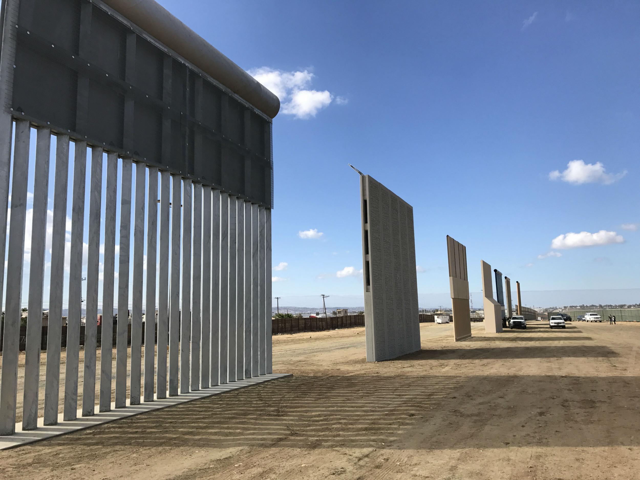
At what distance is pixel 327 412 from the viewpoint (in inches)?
337

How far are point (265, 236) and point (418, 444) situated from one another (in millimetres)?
9220

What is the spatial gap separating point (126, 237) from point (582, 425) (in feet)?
30.0

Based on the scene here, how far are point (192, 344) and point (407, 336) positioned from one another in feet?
42.8

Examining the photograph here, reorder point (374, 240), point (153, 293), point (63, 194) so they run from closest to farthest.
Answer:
point (63, 194)
point (153, 293)
point (374, 240)

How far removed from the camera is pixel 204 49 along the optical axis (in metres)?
11.9

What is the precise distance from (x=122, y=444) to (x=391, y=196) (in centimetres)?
1655

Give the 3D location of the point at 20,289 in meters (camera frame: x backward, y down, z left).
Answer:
(-7.53, 0.82, 4.94)

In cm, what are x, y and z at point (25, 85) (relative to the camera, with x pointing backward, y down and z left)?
(-779, -264, 504)

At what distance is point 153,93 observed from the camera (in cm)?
1045

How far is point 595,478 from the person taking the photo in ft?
16.3

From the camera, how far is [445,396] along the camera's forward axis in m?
10.2

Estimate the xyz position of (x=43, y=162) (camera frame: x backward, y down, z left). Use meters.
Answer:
(-8.02, -1.36, 4.87)

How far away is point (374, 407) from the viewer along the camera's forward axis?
29.2ft

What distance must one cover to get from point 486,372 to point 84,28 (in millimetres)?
13836

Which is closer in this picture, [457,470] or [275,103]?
[457,470]

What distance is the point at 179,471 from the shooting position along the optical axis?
5410mm

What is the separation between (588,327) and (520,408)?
4699cm

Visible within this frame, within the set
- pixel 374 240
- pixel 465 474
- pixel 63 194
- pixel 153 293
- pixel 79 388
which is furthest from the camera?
pixel 374 240

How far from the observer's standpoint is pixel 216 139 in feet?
40.8

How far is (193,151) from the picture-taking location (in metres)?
11.5

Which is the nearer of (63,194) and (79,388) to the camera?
(63,194)

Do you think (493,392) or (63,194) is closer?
(63,194)
